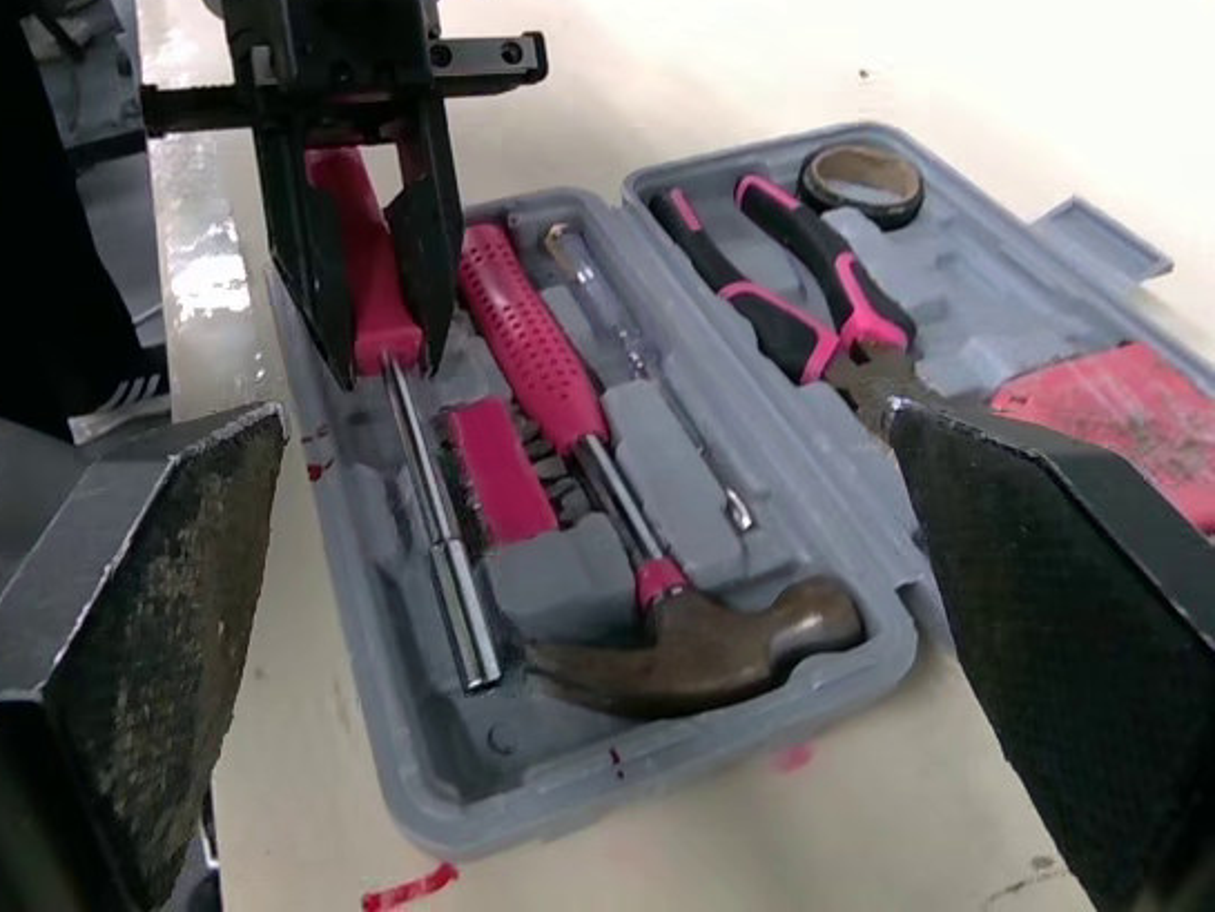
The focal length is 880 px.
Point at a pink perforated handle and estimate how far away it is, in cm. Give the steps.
Position in the image: (542, 371)
Opposite edges: (498, 358), (555, 324)
Apparent size = √((555 − 498)² + (358 − 324)²) = 66 px
Physical size ≈ 2.0 cm
Distance from the camera = focal length × physical size / apparent size = 880 × 2.0 / 66 = 26.7 cm
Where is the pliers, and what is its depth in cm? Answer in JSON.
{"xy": [861, 355], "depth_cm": 25.6}
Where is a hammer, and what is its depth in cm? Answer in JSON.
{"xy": [712, 656], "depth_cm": 18.8}
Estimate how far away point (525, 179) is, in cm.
34.4
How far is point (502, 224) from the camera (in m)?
0.30
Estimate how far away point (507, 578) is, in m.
0.20
